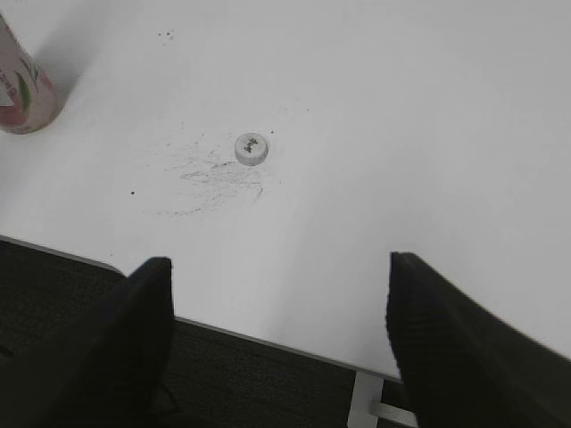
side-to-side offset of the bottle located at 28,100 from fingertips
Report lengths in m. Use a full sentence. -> The left-right offset of the bottle located at 28,100 with respect to the end effector is 0.219 meters to the left.
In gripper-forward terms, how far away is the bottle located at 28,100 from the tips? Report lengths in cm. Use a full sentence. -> Projected onto the approach axis, the distance from the fingertips to the bottle located at 28,100 comes to 29.6 centimeters.
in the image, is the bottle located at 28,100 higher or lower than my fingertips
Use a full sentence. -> The bottle located at 28,100 is higher in the image.
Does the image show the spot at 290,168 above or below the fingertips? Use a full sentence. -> In the image, the spot at 290,168 is above the fingertips.
